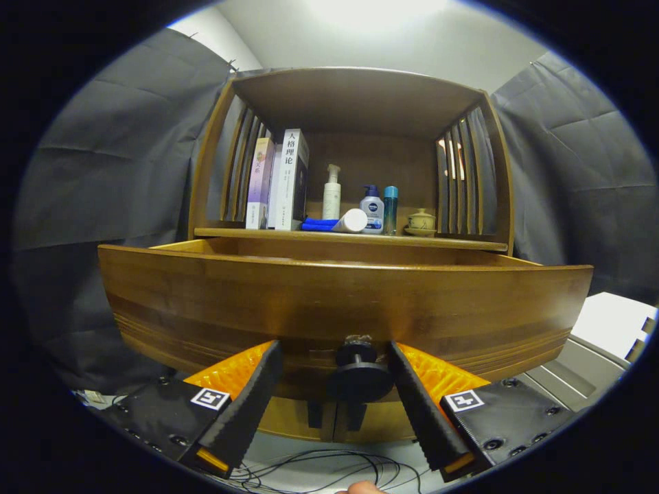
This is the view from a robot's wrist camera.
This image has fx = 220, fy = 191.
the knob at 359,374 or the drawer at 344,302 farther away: The drawer
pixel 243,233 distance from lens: 33.7 cm
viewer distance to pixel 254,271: 13.5 cm
